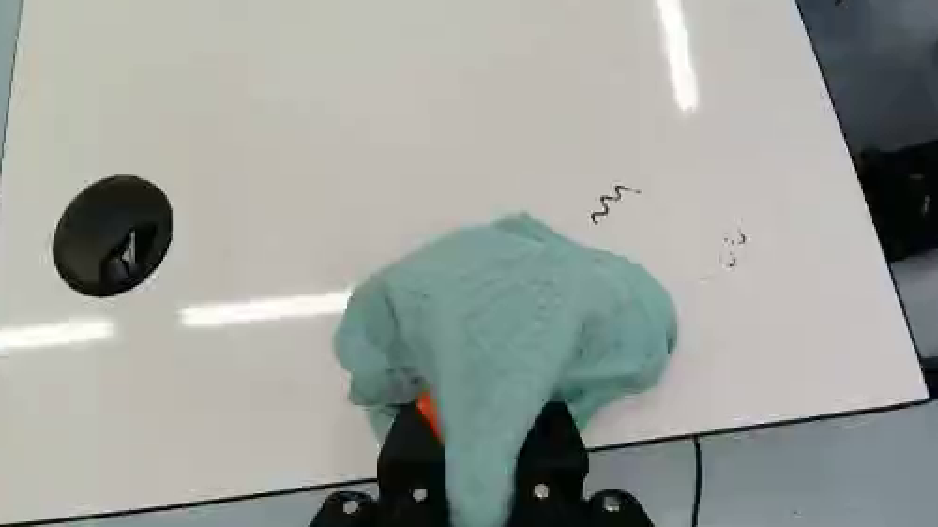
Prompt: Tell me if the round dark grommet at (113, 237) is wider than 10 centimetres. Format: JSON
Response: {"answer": false}

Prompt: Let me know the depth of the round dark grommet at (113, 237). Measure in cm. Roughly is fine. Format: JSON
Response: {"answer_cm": 30}

